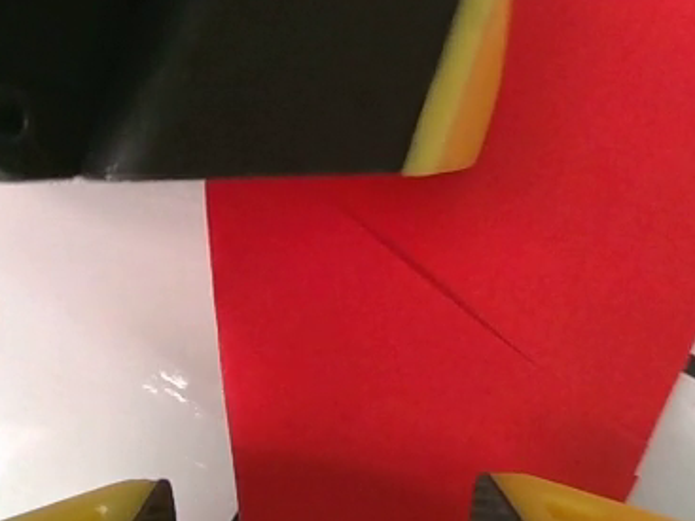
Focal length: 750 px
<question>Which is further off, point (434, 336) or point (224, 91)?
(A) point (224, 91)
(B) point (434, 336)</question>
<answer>B</answer>
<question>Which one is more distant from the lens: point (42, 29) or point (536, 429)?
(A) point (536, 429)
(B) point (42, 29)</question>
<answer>A</answer>
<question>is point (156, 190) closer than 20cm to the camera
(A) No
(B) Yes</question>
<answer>B</answer>
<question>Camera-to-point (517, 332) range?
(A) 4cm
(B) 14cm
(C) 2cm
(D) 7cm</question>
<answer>B</answer>
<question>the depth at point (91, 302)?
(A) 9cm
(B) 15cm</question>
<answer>B</answer>
